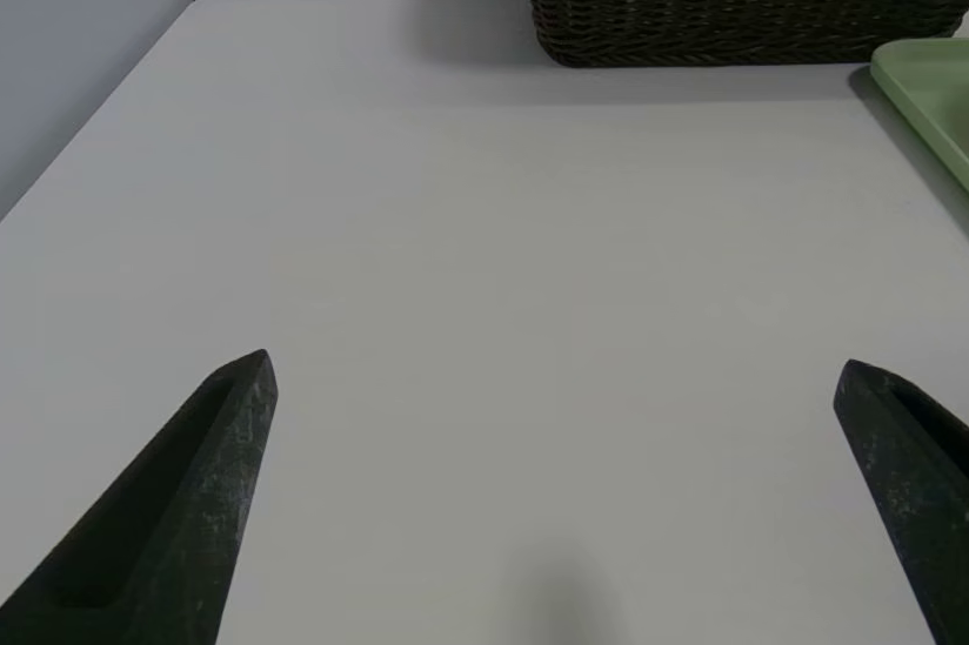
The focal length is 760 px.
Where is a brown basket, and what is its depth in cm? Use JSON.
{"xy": [614, 17], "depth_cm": 41.6}
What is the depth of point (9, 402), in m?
0.254
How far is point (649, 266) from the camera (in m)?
0.298
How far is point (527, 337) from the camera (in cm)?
26.9
